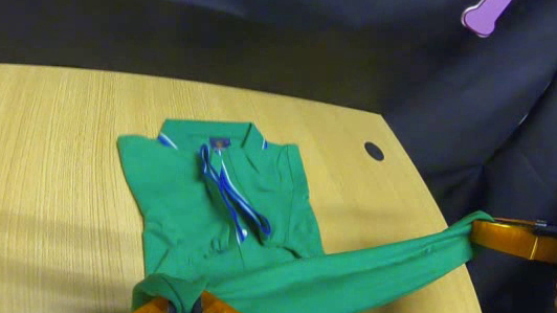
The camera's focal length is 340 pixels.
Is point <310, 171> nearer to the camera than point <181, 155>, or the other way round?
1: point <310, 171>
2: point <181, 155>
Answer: 2
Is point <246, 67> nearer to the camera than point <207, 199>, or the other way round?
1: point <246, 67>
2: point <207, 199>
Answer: 2
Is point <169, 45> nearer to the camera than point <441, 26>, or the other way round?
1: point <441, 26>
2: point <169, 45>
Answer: 2
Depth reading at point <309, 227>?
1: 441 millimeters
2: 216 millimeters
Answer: 1
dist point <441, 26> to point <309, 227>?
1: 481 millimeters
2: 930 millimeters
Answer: 1
